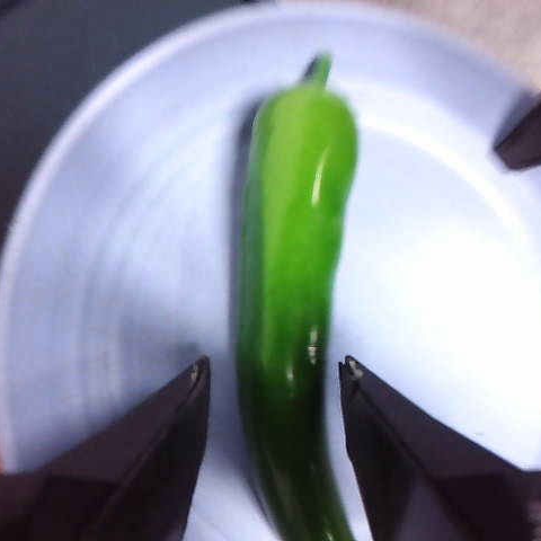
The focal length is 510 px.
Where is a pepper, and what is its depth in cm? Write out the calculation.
Pixel: (298, 283)
Endpoints: (237, 296), (332, 297)
Size in the image = sqrt((332 - 237)^2 + (297 - 296)^2) = 95 px
Physical size ≈ 2.8 cm
Distance from the camera = focal length * physical size / size in the image = 510 * 2.8 / 95 = 15.0 cm
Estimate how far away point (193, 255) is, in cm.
17.2
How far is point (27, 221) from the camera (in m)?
0.137
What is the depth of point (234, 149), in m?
0.180
